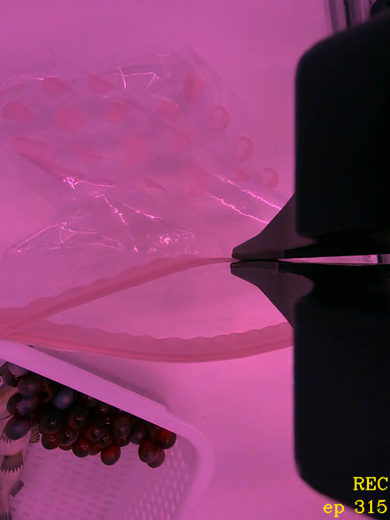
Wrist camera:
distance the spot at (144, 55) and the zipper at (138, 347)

About 0.322 meters.

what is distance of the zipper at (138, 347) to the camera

I'd estimate 0.356 meters.

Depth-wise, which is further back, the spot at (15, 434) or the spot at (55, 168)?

That would be the spot at (55, 168).

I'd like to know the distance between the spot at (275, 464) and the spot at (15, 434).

It's about 0.292 meters.

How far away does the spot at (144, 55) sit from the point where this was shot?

Maybe 0.345 meters.

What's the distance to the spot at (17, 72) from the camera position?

0.336 meters, roughly.

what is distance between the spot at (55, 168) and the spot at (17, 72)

approx 0.108 meters

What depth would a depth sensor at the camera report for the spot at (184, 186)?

It's about 0.350 meters away.

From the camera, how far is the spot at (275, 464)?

Looks like 0.383 meters.

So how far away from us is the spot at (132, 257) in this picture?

The camera is 0.353 meters from the spot at (132, 257).

